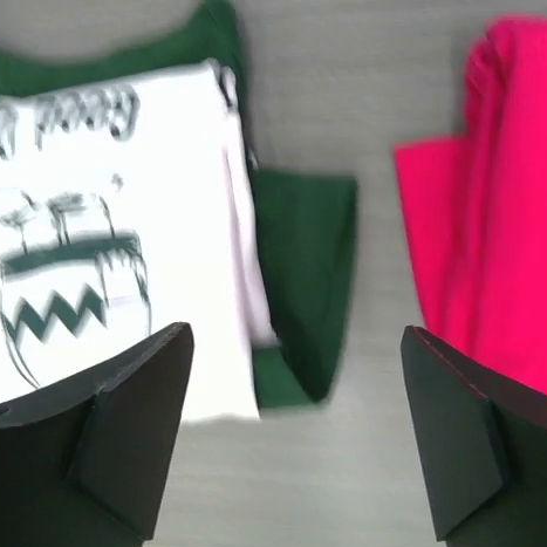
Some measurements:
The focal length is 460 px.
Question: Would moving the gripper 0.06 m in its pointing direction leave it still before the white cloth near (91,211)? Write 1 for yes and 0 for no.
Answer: 1

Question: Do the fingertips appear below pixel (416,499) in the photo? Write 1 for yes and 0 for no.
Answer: 0.

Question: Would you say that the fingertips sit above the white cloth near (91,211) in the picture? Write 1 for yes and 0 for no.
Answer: 0.

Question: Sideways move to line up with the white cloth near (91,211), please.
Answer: Compared with the fingertips, the white cloth near (91,211) sits off to the side by 0.111 m to the left.

